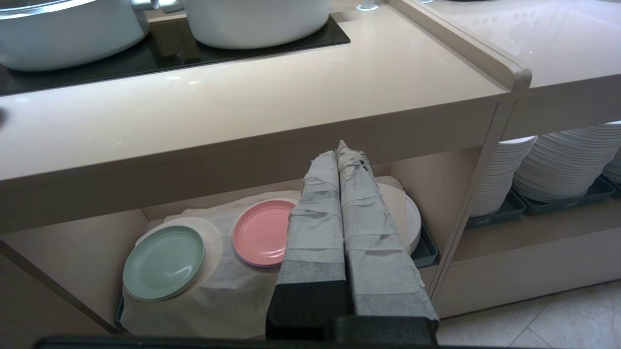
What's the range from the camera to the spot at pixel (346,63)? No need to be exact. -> 56 centimeters.
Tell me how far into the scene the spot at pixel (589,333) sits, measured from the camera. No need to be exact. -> 101 centimeters.
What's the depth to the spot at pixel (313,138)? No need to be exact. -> 44 centimeters.
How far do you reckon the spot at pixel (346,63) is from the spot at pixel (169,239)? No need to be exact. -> 61 centimeters.
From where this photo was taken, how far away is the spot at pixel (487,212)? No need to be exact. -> 84 centimeters.
